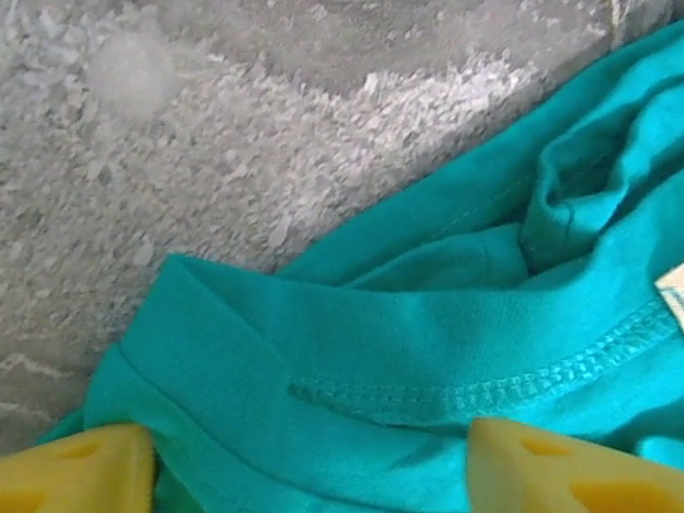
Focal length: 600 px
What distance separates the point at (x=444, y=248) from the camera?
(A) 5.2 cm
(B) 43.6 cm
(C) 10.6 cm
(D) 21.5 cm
C
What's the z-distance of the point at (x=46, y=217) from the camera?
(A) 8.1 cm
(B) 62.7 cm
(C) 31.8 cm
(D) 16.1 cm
A
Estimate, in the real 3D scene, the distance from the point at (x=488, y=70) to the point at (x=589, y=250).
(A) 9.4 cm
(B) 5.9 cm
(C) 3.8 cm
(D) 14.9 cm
C
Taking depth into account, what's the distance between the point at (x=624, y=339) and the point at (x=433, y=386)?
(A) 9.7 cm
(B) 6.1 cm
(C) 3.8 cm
C
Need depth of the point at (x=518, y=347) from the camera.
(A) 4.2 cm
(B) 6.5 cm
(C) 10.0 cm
C
